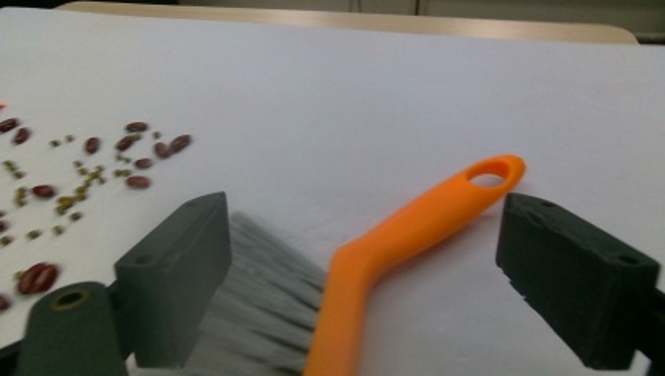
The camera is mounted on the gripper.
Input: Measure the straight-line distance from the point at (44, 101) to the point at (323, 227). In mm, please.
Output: I'd say 284 millimeters.
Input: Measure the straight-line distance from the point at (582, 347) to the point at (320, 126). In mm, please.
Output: I'd say 192 millimeters.
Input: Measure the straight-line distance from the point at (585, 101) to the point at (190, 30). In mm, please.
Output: I'd say 379 millimeters.
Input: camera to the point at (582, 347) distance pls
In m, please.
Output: I'd say 0.065 meters.
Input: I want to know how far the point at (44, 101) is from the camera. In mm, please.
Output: Maybe 289 millimeters.
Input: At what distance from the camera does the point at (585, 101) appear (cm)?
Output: Around 23.1 centimeters.
